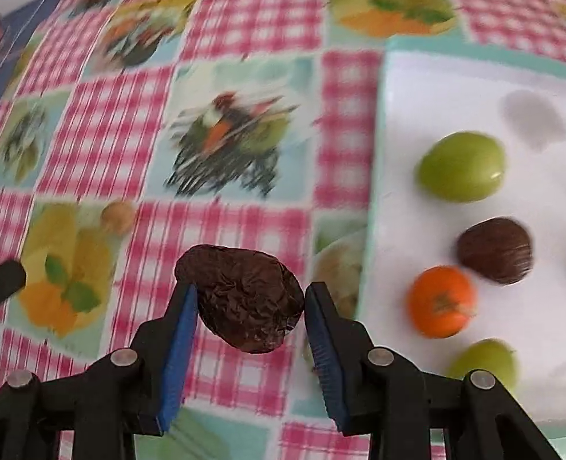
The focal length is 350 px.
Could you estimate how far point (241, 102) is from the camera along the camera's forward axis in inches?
9.47

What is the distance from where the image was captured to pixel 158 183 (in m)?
0.235

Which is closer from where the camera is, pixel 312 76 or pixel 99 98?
pixel 312 76

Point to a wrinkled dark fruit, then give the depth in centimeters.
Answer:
(240, 304), 11.5 centimeters

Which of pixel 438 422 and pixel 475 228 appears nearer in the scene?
pixel 438 422

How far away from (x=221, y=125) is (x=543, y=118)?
0.765 ft

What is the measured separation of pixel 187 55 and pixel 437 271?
251 mm

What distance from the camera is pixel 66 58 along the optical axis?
30.7cm

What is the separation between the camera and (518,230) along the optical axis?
0.151 metres

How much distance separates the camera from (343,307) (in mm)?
189

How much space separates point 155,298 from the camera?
21.0 centimetres

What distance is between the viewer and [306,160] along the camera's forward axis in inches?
8.59

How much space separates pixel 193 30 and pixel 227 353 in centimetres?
26.8

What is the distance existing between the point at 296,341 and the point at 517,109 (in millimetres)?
209

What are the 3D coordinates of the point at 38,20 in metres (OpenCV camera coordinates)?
(-0.379, -0.326, 0.377)

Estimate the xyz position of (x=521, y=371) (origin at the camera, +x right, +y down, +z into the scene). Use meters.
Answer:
(0.136, 0.082, 0.154)

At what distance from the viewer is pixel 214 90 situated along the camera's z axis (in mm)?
248

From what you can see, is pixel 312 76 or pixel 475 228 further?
pixel 312 76
